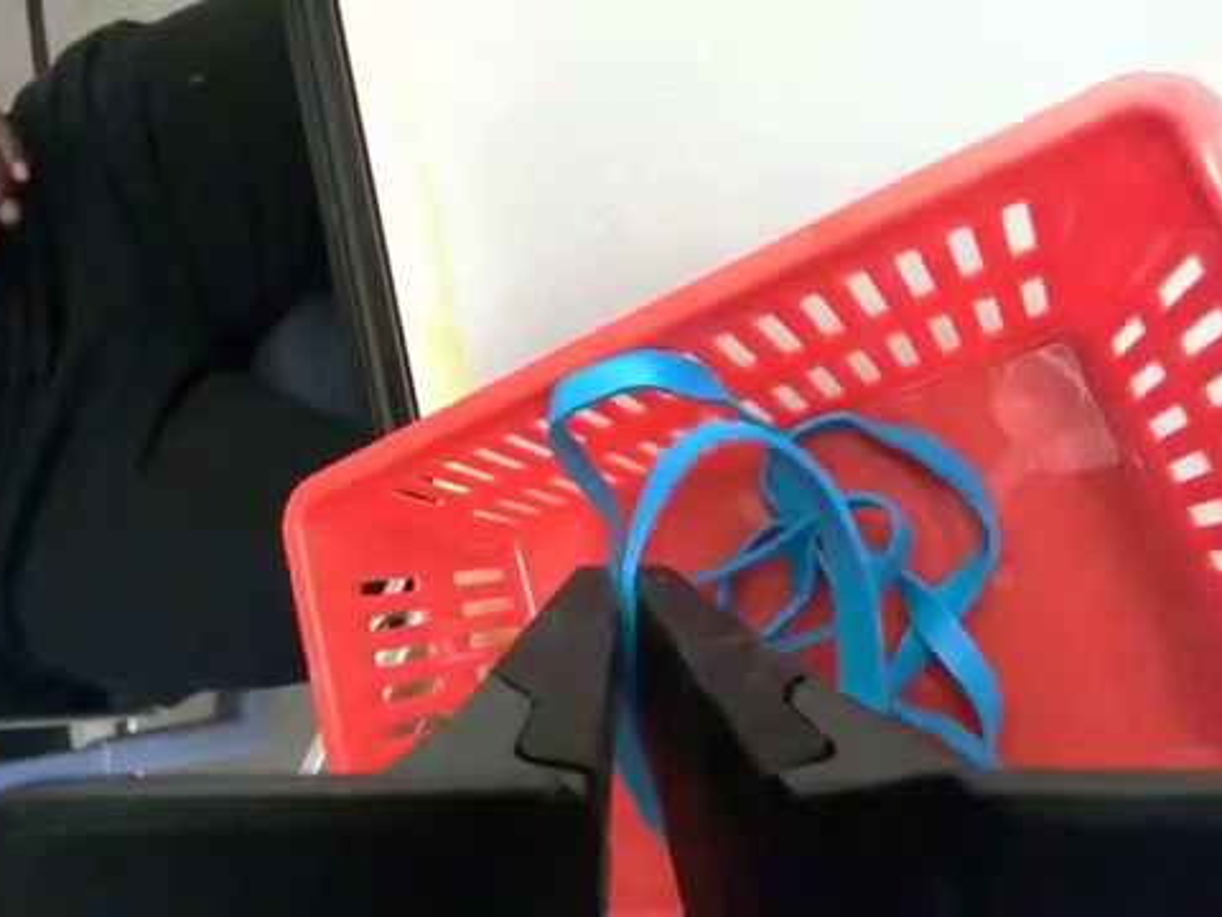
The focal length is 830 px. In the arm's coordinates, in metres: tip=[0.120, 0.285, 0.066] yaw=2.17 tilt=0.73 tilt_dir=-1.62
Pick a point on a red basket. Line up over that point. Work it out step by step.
Red basket: at (1146, 304)
Where the gripper would land: (782, 573)
Offset right in the image ≈ 0.058 m
Offset up in the image ≈ 0.040 m
Image right, in the arm's axes = (cos(yaw), sin(yaw)) = (cos(2.17), sin(2.17)) = (-0.564, 0.826)
Image up, in the arm's axes = (-sin(yaw), cos(yaw)) = (-0.826, -0.564)
Move = offset right × image right + offset up × image up = 0.058 × (-0.564, 0.826) + 0.040 × (-0.826, -0.564) = (-0.066, 0.025) m
Goal = tip + move = (0.120, 0.285) + (-0.066, 0.025) = (0.054, 0.310) m
Length of the move = √((-0.066)² + 0.025²) = 0.071 m
Lined up to begin with (within 0.02 m)? 0.071 ≥ 0.02, so no
